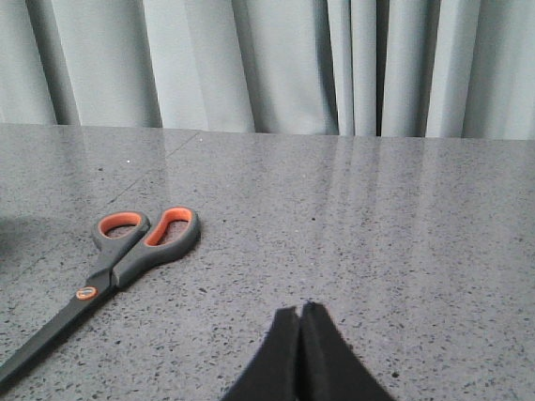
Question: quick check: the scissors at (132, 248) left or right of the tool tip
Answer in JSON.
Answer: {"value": "left"}

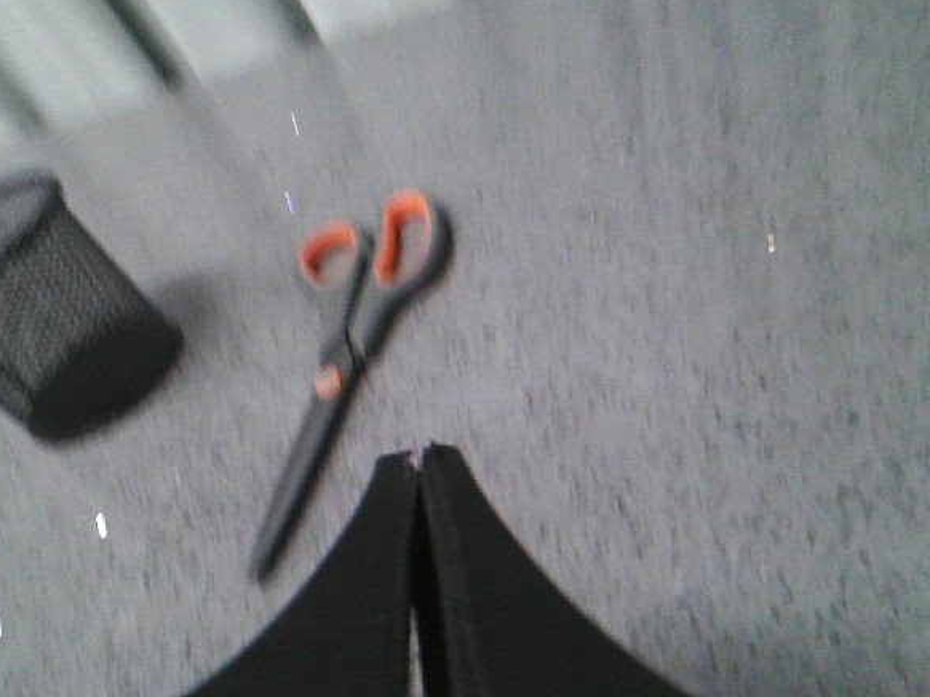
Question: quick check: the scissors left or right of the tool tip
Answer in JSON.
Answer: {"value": "left"}

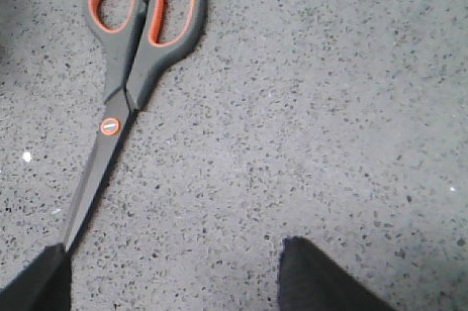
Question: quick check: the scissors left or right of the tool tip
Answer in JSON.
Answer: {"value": "left"}

